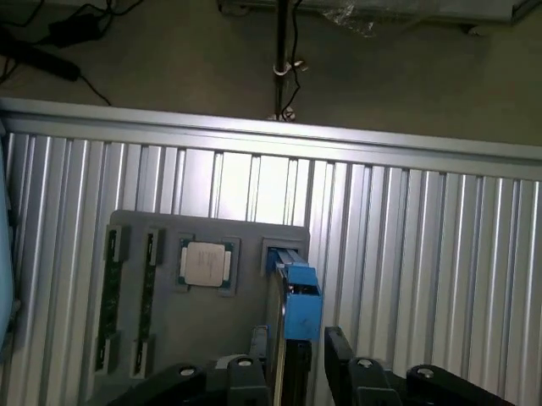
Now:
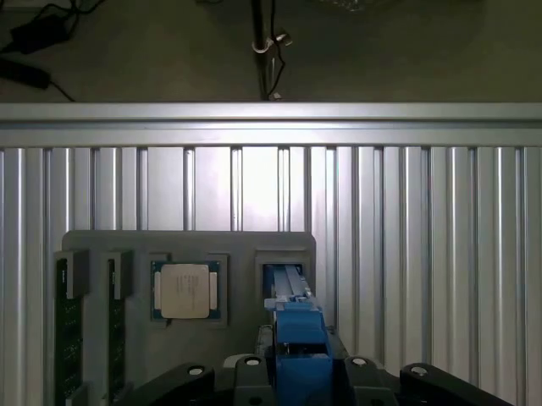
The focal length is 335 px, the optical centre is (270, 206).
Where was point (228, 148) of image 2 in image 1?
[250, 155]
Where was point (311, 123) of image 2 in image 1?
[317, 142]
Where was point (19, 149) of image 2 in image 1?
[85, 140]
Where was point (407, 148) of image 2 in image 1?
[391, 168]
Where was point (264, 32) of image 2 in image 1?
[285, 57]
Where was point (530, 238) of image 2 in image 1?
[483, 250]
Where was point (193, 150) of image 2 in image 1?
[222, 154]
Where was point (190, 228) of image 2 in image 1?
[213, 216]
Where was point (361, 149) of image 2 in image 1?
[354, 166]
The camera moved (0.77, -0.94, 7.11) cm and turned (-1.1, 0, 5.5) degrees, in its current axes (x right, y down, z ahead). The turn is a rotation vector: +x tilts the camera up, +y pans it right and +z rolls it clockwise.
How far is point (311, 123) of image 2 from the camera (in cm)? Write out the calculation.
In image 1: (317, 142)
Lens distortion: small
Corrected for the turn = (317, 142) rotated by (1.1, 0, -5.5) degrees = (311, 131)
Parallax in y = 131 - 123 = 8 px, too small to triangulate
Estimated depth ≈ 28.0 cm
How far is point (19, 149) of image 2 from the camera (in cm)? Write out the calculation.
In image 1: (85, 140)
Lens distortion: small
Corrected for the turn = (85, 140) rotated by (1.1, 0, -5.5) degrees = (79, 151)
Parallax in x = 79 - 19 = 60 px
Pixels from centre = 79 - 270 = -191 px
Depth = (focal length · move right - pixels from centre · move ahead) / parallax = (335 · 0.77 - (-191) · 7.11) / 60 = (257.95 - (-1358.01)) / 60 = 1615.96 / 60 = 26.9 cm
